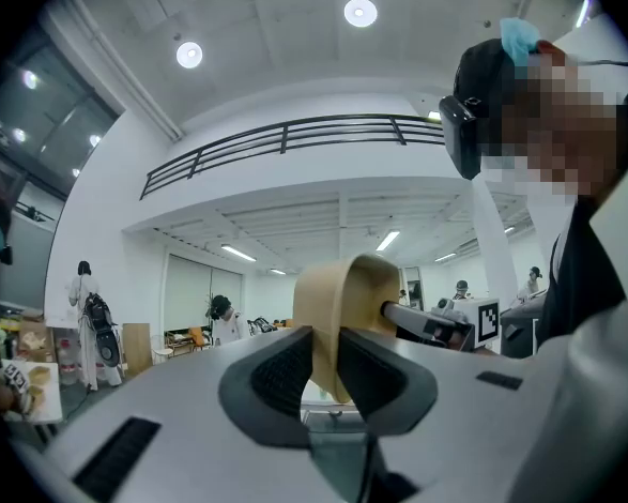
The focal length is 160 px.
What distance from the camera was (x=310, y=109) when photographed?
88.03 inches

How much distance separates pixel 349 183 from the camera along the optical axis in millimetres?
1534

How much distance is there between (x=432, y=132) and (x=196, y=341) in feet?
20.915

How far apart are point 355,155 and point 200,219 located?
266.7cm

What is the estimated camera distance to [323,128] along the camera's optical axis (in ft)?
6.352

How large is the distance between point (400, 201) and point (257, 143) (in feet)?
7.527

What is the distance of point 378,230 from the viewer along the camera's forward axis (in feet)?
10.956

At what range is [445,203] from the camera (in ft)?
7.292

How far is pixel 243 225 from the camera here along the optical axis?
9.304 feet

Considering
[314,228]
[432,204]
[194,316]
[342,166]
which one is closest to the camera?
[342,166]

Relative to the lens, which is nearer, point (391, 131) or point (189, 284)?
point (391, 131)

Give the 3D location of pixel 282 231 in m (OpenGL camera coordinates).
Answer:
(-0.628, 0.400, -3.228)

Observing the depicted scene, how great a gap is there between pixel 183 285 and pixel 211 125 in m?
3.902

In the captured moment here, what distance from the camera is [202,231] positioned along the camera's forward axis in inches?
117.37

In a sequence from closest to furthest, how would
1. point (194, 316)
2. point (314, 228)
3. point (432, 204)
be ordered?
1. point (432, 204)
2. point (314, 228)
3. point (194, 316)

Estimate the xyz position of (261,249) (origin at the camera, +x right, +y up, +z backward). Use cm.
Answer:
(-138.3, 4.3, -417.6)

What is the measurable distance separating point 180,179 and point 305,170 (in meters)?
2.171

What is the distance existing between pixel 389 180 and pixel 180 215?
105.90 inches

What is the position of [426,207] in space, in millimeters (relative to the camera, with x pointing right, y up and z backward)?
(1923, 776, -2368)

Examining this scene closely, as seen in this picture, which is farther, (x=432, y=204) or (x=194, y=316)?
(x=194, y=316)

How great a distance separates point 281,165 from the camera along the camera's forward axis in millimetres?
1669

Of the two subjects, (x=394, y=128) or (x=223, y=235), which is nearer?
(x=394, y=128)

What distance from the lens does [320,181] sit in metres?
1.506
